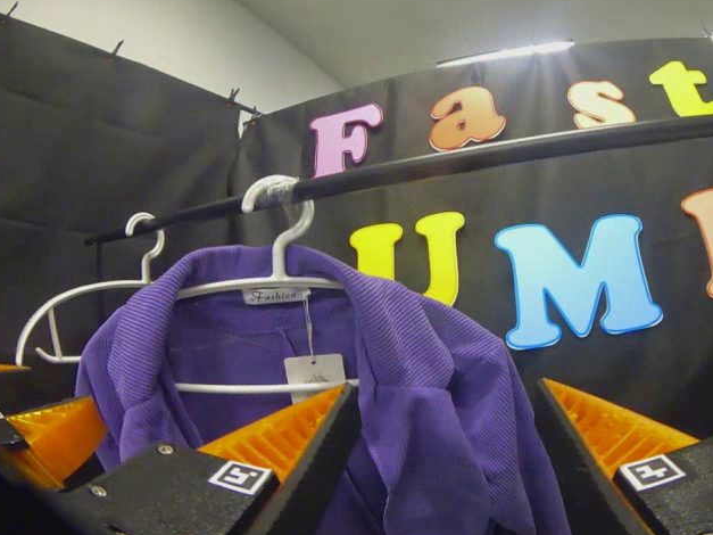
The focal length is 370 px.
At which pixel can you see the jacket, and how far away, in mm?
(422, 392), 270 mm

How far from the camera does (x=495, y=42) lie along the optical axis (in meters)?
1.98

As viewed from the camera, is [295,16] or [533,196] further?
[295,16]

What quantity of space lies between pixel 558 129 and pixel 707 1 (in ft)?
7.31

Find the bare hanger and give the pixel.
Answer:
[81,301]

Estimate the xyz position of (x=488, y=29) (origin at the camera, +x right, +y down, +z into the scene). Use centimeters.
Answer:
(80.1, -181.7, 185.4)

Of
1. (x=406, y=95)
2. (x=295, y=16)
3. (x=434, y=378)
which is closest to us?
(x=434, y=378)

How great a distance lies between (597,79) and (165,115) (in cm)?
140.8

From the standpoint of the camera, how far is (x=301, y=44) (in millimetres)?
2225

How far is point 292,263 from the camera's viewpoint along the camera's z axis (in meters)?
0.29

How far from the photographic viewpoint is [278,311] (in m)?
0.30

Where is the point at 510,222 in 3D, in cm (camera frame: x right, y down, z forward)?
(35.3, -11.4, 78.4)

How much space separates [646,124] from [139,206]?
1.18 metres

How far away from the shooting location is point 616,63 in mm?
702

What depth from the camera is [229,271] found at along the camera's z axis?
0.926ft

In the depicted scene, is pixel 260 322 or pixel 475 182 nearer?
pixel 260 322

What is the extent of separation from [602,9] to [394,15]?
141.8 centimetres

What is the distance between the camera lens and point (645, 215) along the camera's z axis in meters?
0.62

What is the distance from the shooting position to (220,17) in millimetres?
1672
